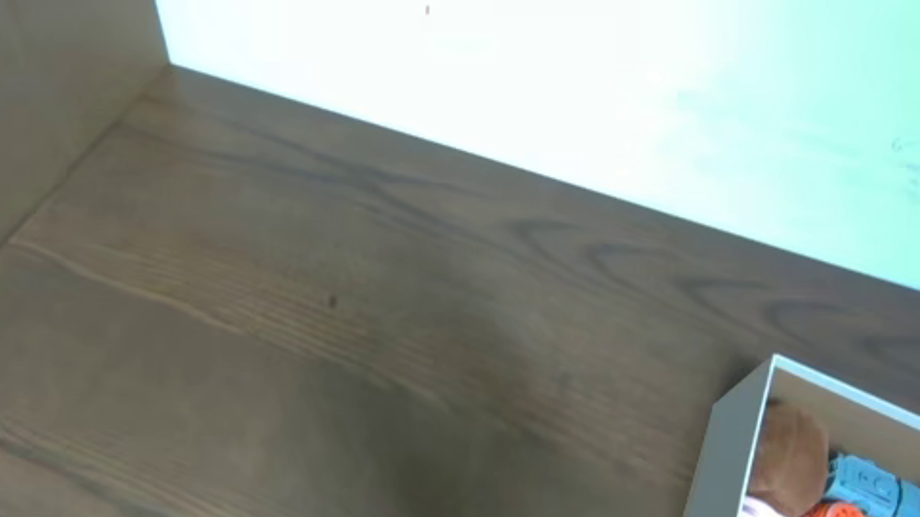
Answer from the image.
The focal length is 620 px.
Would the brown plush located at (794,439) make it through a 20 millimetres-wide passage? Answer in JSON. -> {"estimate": false}
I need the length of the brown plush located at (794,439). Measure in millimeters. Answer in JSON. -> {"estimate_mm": 88}
